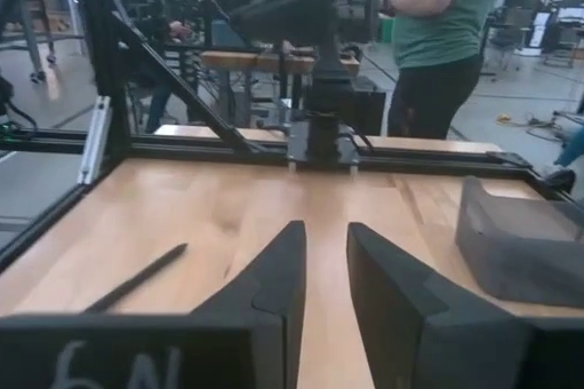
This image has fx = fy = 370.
Query: Hey, can you tell me whether the grey tray at pixel [548, 246] is to the left of the gripper?
Result: No.
Query: In which horizontal direction must the black pen at pixel [135, 280] be translated to be centred in the frame?
Result: right
Query: Does forward motion of 400 millimetres put the gripper's fingertips on the near side of the point level with the black pen at pixel [135, 280]?
Result: No.
